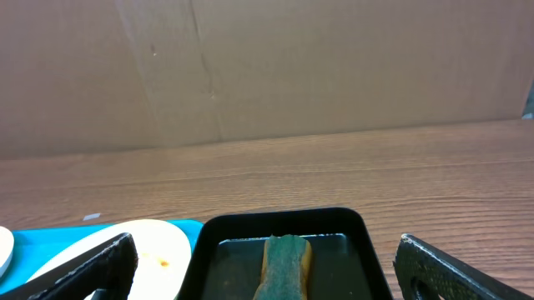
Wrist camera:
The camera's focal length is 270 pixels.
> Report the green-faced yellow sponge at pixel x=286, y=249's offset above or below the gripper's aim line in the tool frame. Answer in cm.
Down by 14.7 cm.
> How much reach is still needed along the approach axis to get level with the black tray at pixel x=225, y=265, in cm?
15.9 cm.
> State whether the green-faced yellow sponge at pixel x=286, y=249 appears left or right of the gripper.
Right.
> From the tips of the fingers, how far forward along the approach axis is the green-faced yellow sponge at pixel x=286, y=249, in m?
0.147 m.
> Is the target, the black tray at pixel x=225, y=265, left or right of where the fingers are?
Left.
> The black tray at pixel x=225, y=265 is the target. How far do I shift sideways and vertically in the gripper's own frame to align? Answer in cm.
Left by 4.7 cm, down by 18.5 cm.
